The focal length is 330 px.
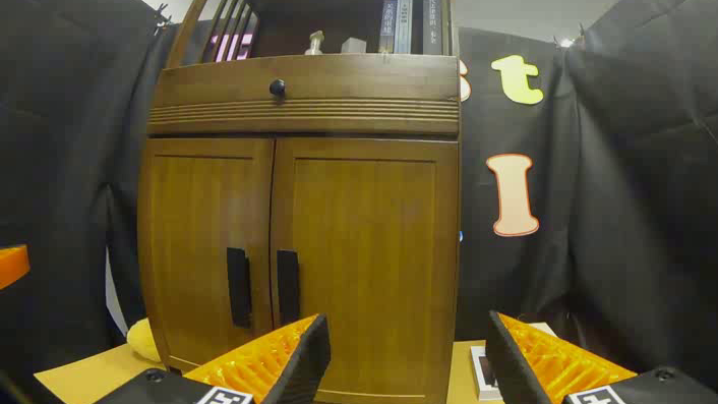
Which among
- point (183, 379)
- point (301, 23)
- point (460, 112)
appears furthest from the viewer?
point (301, 23)

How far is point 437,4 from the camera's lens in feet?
1.922

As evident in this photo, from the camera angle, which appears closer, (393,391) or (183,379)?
(183,379)

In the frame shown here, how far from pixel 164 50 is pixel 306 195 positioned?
155.5cm

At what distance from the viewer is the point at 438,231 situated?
0.464 m

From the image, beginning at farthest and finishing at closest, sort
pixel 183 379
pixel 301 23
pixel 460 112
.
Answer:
pixel 301 23 > pixel 460 112 > pixel 183 379

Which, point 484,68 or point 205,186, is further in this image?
point 484,68

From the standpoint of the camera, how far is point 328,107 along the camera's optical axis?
48.6cm

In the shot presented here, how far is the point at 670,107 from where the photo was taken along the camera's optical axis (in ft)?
1.710

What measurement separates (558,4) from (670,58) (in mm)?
1059

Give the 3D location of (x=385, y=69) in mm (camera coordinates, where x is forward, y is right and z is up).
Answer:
(481, 38, 240)

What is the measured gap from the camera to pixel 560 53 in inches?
43.30

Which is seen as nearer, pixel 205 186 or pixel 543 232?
pixel 205 186

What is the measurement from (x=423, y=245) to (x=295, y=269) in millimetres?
194

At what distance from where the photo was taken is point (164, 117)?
519 mm

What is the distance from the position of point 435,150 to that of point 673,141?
69.1 cm

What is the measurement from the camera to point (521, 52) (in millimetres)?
1127

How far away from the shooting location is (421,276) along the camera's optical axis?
46.7 centimetres

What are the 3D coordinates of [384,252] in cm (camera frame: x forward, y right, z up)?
(47.3, 3.7, -8.5)

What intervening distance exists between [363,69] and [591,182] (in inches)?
36.10

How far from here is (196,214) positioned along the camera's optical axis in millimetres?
508

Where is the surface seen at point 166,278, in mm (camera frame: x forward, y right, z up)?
(515, -362, -163)

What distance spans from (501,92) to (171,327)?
132.7 cm
